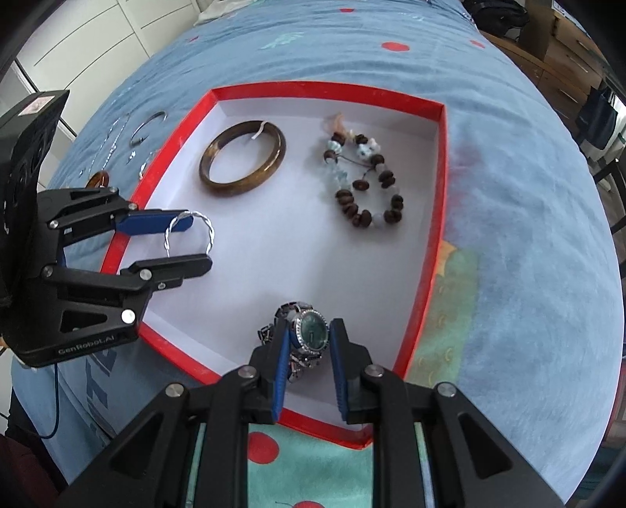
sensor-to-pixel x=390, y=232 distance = 134 mm
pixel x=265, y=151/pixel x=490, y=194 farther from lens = Pixel x=265, y=151
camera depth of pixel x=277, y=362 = 83 mm
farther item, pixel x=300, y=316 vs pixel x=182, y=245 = Pixel x=182, y=245
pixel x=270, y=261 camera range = 144 mm
